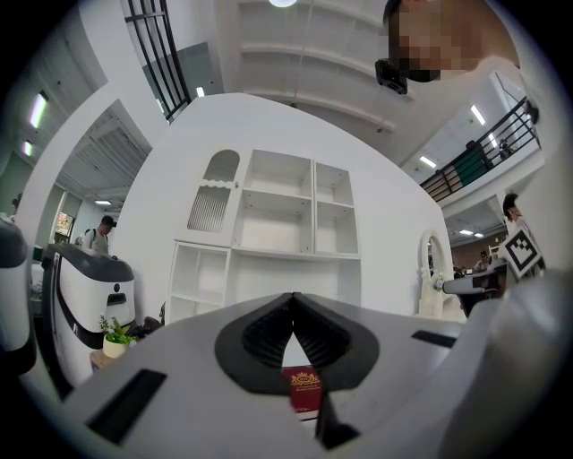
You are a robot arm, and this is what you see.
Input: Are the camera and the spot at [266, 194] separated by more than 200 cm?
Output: No
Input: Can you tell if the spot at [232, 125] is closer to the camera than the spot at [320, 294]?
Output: No
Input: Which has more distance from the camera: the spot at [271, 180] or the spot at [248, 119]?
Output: The spot at [248, 119], it's more distant.
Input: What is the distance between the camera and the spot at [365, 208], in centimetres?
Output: Depth: 109.4 cm.
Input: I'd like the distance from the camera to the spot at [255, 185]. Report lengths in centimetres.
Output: Somewhere near 97.0 cm.
